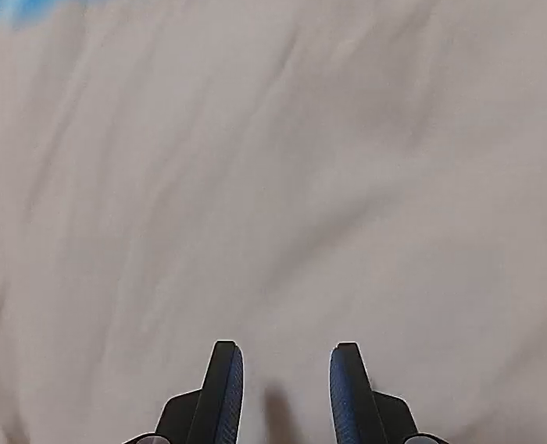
Input: does the camera sit more than 40 cm from the point at (254, 296)
Answer yes or no.
Output: No
Input: For this photo, is the point at (286, 154) or the point at (530, 260) closer to the camera?
Output: The point at (530, 260)
Input: So how far away from us is the point at (223, 222) in this picture? Round it.
Output: 25 cm
Input: Okay, the point at (516, 26) versus the point at (452, 396): which one's closer to the camera?
Output: The point at (452, 396)
Input: Tell me the distance from the camera to the point at (386, 115). Round it.
Output: 27 cm
